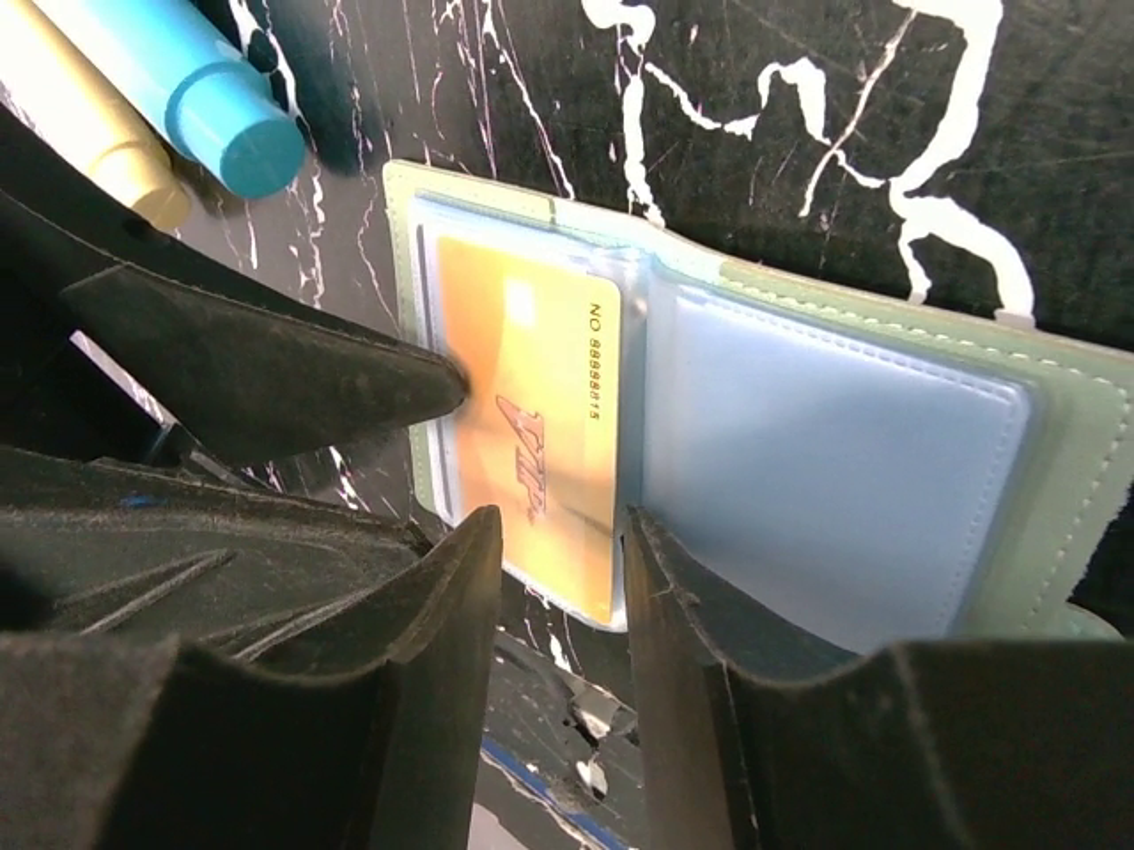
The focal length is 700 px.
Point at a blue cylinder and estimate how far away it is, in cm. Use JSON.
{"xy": [170, 62], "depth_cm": 17.6}
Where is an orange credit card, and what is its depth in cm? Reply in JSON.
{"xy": [534, 326], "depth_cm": 14.5}
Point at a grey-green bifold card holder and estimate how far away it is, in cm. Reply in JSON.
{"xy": [899, 470], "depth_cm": 10.5}
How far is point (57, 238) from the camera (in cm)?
14.2
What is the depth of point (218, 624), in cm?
13.2
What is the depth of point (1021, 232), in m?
0.09
